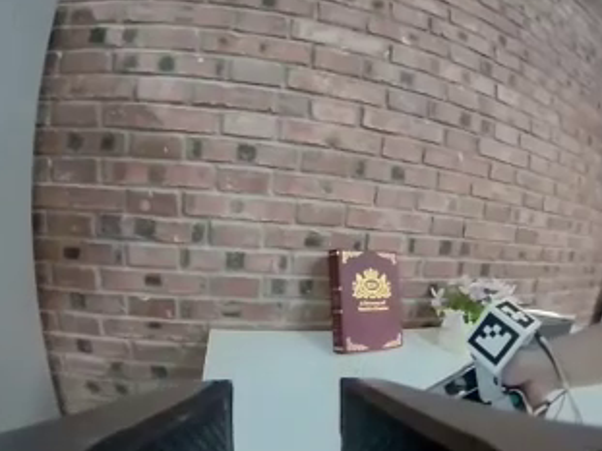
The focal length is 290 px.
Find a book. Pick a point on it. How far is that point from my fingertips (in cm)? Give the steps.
Where the fingertips would meet: pixel (301, 364), depth ≈ 11.0 cm
Book: pixel (366, 306), depth ≈ 60.2 cm
Ahead = object depth − fingertip depth = 60.2 − 11.0 = 49.2 cm
Right of the fingertips ≈ 17.6 cm
Down from the fingertips ≈ 11.0 cm
Total distance = √(ahead² + right² + down²) = √(49.2² + 17.6² + 11.0²) = 53.4 cm
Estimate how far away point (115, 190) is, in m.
0.560
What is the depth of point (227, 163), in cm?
59.7
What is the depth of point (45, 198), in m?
0.532
